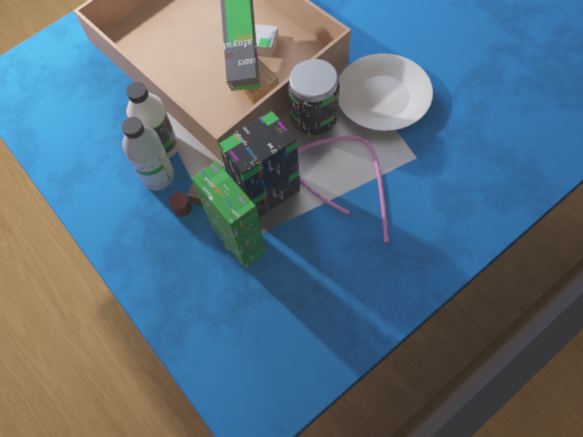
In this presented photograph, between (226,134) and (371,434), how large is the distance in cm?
89.5

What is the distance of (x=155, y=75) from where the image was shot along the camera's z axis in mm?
1011

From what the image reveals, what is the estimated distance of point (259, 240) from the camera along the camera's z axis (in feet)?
2.624

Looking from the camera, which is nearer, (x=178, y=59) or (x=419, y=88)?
(x=419, y=88)

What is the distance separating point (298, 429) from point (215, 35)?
0.708m

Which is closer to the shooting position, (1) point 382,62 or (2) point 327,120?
(2) point 327,120

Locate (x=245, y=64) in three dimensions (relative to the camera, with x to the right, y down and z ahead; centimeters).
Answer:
(-7.4, -24.9, 90.0)

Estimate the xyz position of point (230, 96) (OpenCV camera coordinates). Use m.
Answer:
(-0.107, -0.215, 0.982)

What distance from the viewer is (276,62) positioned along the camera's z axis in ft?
3.313

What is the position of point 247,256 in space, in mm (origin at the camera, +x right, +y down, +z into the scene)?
(-65, 55, 813)

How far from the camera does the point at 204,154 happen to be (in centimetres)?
93.7

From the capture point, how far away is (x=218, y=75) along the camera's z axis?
1004mm

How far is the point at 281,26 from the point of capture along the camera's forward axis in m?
1.045

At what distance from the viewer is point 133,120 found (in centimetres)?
79.5

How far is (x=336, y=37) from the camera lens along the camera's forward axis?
0.934m

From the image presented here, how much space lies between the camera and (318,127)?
3.004ft

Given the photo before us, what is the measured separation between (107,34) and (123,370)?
87.7cm

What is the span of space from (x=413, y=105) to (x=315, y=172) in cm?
20.4

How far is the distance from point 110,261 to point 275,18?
0.547 meters

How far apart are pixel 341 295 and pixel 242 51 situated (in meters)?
0.420
